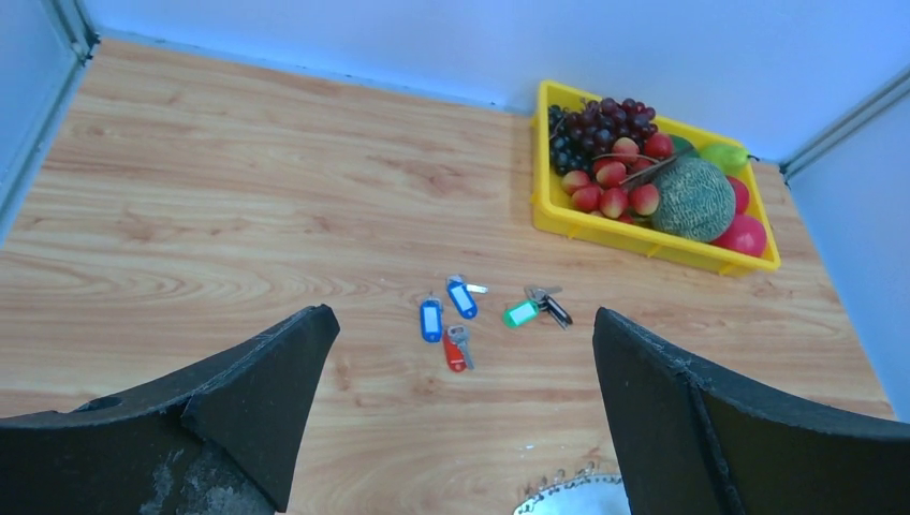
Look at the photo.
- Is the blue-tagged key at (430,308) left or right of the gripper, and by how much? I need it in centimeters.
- Probably 3.6 centimeters left.
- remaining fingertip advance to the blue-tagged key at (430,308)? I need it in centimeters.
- Close to 21.0 centimeters.
